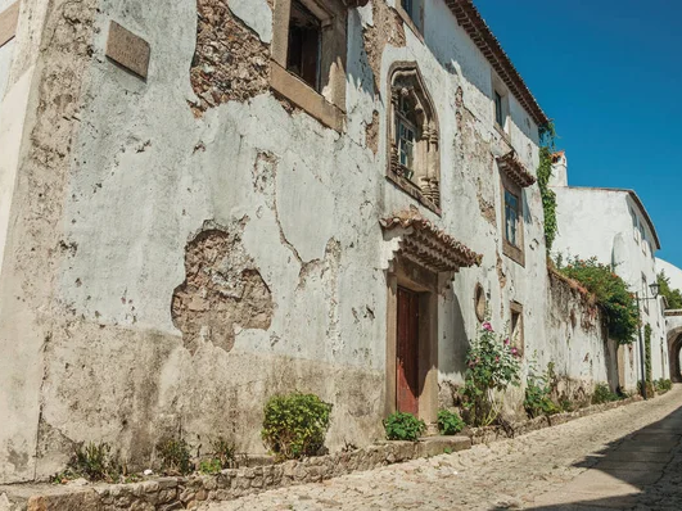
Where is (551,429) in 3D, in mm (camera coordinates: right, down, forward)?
(4170, 3445, 11759)

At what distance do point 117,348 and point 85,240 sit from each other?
81 centimetres

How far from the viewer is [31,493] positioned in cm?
350

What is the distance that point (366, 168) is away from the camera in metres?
7.81

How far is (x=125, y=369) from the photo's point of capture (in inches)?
175

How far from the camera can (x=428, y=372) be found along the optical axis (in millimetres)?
8758

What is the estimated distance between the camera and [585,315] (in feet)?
56.2

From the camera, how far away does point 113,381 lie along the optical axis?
171 inches

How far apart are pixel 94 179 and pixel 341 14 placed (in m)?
4.41

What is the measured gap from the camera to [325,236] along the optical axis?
6.86 metres

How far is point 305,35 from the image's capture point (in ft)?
25.0

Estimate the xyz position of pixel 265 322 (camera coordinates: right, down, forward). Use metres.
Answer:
(-0.73, 0.65, 5.81)

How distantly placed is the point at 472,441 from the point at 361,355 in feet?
8.76

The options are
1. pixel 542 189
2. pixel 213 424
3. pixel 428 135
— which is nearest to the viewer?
pixel 213 424

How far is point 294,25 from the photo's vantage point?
749 centimetres

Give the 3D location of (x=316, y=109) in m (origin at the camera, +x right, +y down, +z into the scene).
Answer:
(-0.28, -1.67, 6.87)

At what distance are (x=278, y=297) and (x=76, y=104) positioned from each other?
2.58m

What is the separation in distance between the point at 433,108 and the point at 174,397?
6.73m

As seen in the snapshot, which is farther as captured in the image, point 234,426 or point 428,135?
point 428,135

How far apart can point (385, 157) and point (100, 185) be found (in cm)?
469

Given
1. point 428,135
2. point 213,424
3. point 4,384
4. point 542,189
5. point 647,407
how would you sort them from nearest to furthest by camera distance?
point 4,384
point 213,424
point 428,135
point 542,189
point 647,407

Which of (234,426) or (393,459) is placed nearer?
(234,426)

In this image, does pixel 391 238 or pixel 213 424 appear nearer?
pixel 213 424
